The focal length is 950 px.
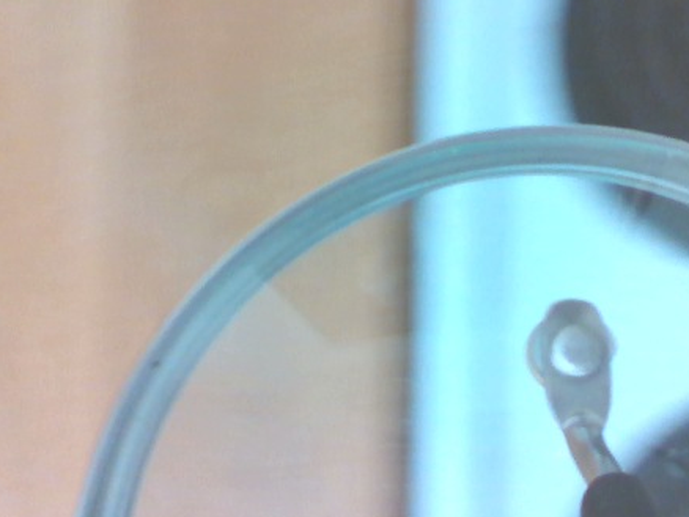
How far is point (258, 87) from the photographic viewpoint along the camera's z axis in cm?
33.6

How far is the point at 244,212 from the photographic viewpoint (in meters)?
0.333

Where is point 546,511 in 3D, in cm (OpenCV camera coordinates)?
(6.8, 8.5, 32.4)

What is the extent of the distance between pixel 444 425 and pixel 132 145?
14.6 centimetres

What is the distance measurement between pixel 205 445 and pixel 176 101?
12.0cm

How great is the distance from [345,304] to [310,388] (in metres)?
0.031

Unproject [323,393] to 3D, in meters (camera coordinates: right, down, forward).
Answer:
(-0.007, 0.046, 0.331)

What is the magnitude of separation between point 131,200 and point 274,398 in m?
0.085

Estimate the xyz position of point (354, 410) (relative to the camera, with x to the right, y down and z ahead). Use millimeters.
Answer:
(4, 52, 330)

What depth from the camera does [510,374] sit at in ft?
1.073

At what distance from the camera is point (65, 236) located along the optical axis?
1.105 feet

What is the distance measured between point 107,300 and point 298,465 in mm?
87

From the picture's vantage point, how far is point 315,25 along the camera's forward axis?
33.7 cm

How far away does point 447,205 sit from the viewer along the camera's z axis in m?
0.333

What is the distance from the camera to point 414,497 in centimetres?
32.7

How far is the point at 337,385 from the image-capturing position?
33.1 centimetres

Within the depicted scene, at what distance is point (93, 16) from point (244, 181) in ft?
0.267

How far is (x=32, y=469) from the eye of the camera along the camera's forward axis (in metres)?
0.335
